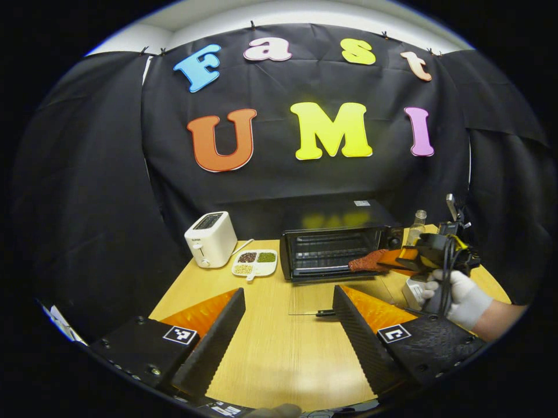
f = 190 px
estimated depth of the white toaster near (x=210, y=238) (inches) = 21.2
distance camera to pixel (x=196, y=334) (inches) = 2.6
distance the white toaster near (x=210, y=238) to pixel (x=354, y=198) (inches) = 23.4
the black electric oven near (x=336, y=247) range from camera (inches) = 22.5
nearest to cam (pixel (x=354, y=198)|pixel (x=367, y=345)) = pixel (x=367, y=345)
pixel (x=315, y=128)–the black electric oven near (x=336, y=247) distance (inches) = 20.5
